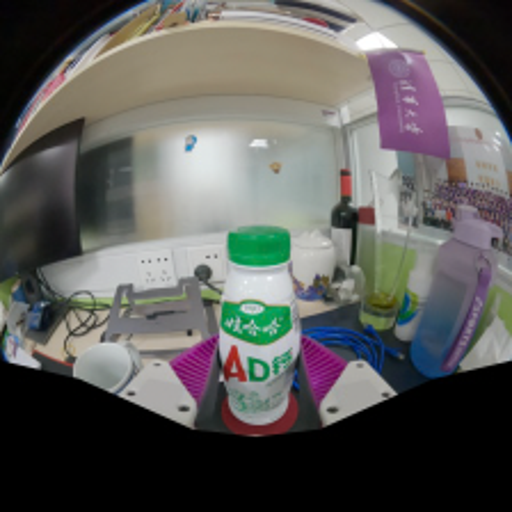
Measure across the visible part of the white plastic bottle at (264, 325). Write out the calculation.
Physical size: about 4.4 cm
Edges: (220, 325), (298, 325)
Size in pixels = 298 - 220 = 78 px
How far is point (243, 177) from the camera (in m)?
0.428
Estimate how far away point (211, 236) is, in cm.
42.9
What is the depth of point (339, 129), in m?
0.420
